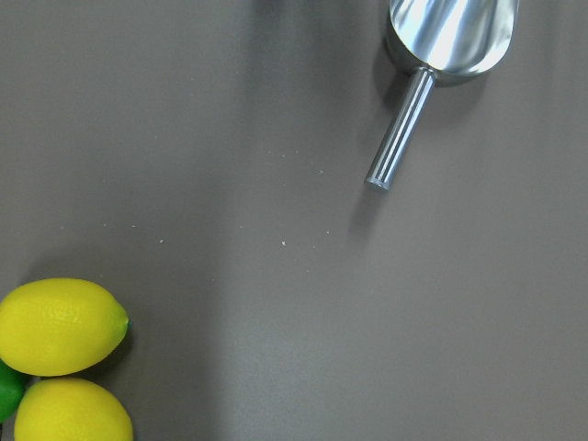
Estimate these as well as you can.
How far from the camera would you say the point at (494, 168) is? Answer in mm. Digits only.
352
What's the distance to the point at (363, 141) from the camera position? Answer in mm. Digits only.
346
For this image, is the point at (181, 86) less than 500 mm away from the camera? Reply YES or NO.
YES
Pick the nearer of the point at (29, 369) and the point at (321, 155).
point at (29, 369)
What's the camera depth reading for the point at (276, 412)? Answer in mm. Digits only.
343
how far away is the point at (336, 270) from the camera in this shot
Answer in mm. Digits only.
345
